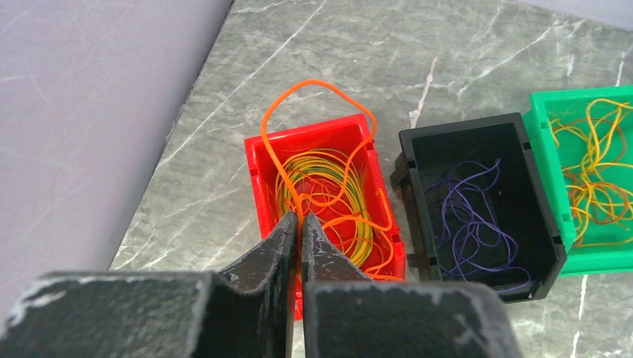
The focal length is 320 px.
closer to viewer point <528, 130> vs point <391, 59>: Point <528, 130>.
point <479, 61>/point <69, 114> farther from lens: Point <479, 61>.
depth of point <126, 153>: 36.3 cm.
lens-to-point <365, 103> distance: 40.0 cm.
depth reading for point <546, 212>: 28.6 cm.
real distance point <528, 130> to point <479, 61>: 13.3 cm.
